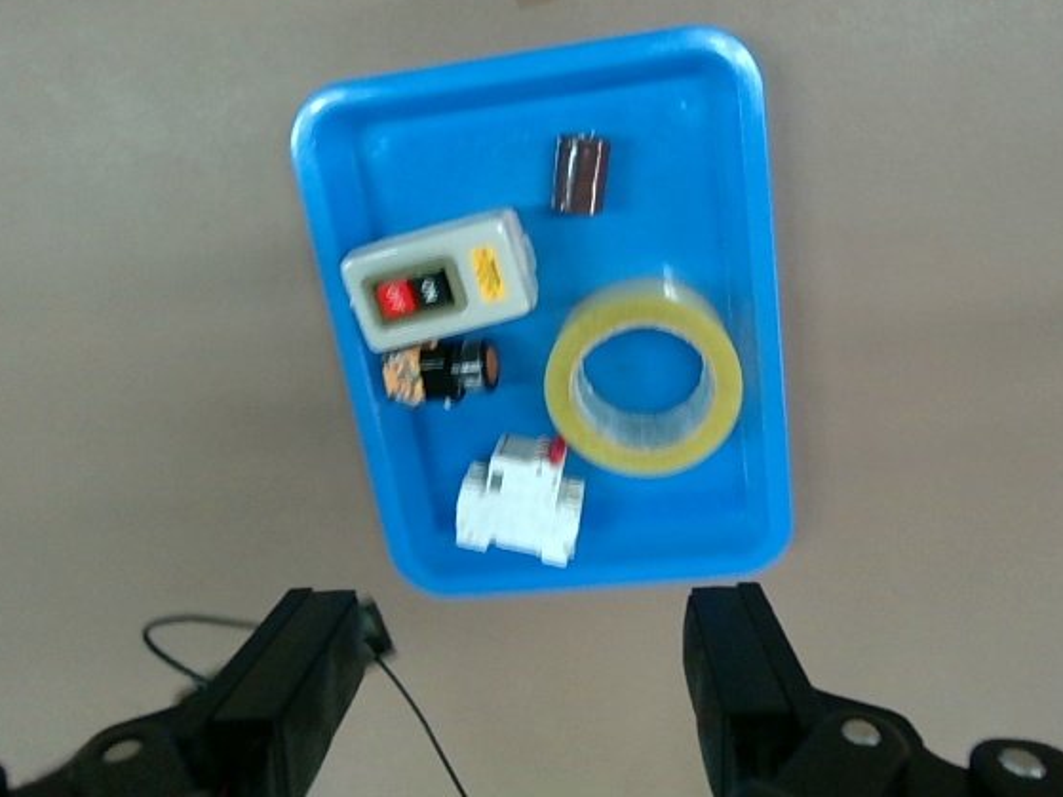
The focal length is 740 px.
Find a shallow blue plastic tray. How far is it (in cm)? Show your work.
Position in the image: (419, 149)
Edges: (517, 56), (596, 585)
Span in the image = sqrt((596 - 517)^2 + (585 - 56)^2) = 535 px
True span: about 32.9 cm
Distance from the camera = focal length * true span / span in the image = 740 * 32.9 / 535 = 45.5 cm
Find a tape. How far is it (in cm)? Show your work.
Position in the image: (672, 440)
Edges: (597, 293), (684, 468)
Span in the image = sqrt((684 - 597)^2 + (468 - 293)^2) = 195 px
True span: about 11.5 cm
Distance from the camera = focal length * true span / span in the image = 740 * 11.5 / 195 = 43.6 cm
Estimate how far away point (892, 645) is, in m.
0.522
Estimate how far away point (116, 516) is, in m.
0.538
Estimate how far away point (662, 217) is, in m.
0.440
